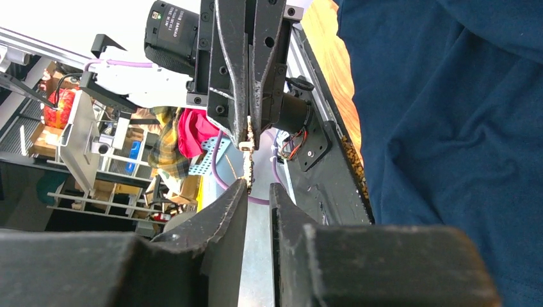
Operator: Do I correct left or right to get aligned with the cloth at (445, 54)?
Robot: Right.
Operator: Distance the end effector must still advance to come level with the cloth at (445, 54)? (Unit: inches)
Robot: 6.6 in.
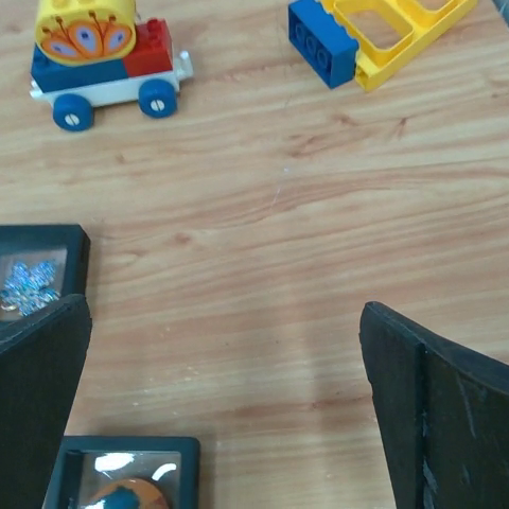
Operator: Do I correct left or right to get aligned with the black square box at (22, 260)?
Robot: Left.
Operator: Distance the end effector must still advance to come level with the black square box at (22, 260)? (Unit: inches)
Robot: 3.7 in.
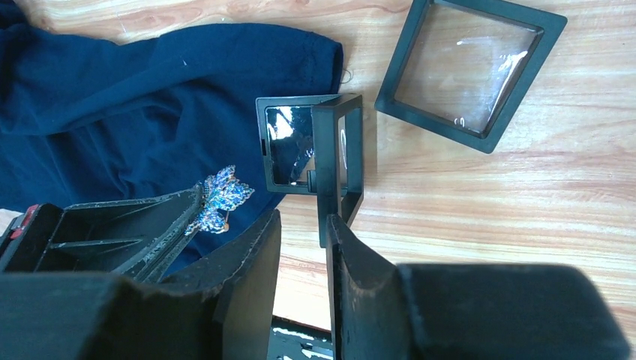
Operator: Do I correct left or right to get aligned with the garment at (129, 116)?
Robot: Left.
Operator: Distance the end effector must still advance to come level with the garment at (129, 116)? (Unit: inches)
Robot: 5.8 in.
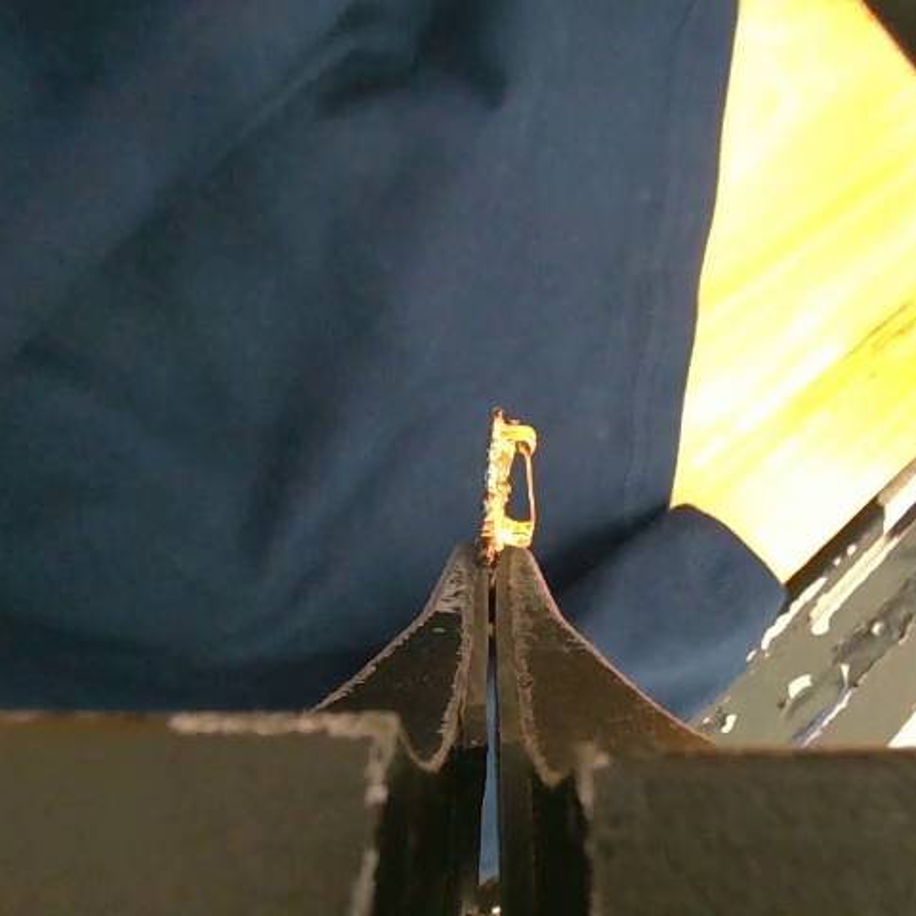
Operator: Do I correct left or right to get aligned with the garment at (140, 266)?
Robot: Left.
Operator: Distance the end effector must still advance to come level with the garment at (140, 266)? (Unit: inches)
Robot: 2.2 in.
